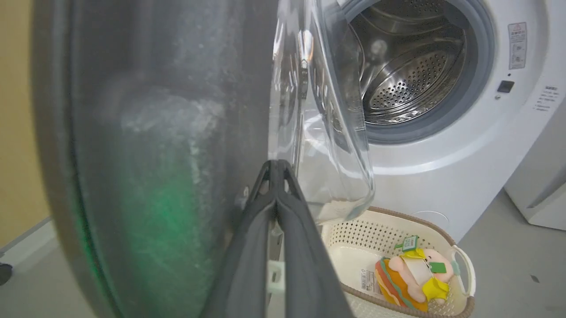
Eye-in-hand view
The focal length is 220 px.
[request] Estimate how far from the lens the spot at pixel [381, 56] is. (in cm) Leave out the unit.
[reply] 74.5
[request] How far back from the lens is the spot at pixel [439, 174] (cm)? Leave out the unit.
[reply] 50.3
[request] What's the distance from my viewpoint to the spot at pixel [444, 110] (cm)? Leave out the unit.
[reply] 45.9
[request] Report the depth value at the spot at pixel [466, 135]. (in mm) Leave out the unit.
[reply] 455
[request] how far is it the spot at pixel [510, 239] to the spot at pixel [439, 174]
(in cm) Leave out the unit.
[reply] 45.4
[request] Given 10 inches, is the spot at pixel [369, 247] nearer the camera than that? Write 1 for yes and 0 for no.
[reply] 0
